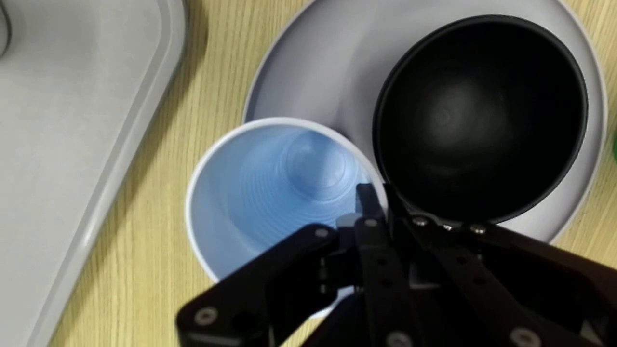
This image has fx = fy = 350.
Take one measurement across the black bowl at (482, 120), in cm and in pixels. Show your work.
Real size ≈ 12.1 cm
Edge pixels: (375, 110), (586, 125)
Size in the image = √((586 − 375)² + (125 − 110)²) = 212 px
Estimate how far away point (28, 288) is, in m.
0.296
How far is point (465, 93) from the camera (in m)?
0.246
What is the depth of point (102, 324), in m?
0.312
